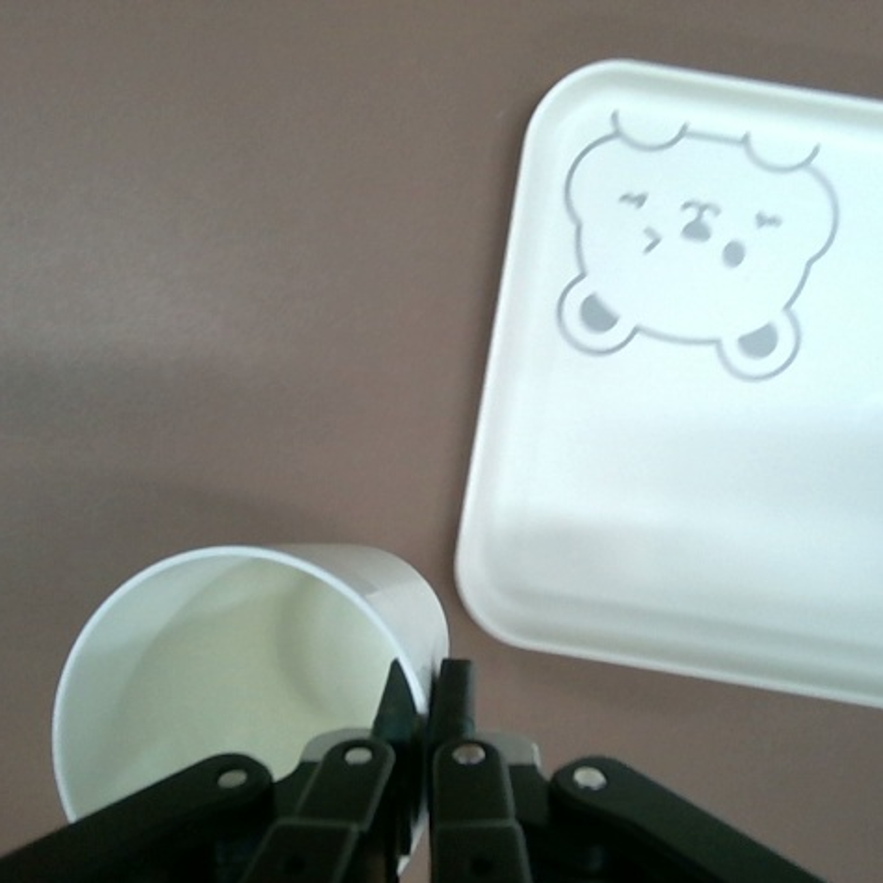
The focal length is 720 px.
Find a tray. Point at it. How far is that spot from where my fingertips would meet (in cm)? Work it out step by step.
Where the fingertips would meet: pixel (430, 726), depth ≈ 16.4 cm
Tray: pixel (770, 460), depth ≈ 28.1 cm
Ahead = object depth − fingertip depth = 28.1 − 16.4 = 11.7 cm
Right of the fingertips ≈ 12.5 cm
Down from the fingertips ≈ -6.0 cm
Total distance = √(ahead² + right² + down²) = √(11.7² + 12.5² + (-6.0)²) = 18.1 cm
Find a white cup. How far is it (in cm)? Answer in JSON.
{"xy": [233, 649], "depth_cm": 19.5}
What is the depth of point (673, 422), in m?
0.281
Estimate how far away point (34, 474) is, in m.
0.297
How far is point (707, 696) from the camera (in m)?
0.294
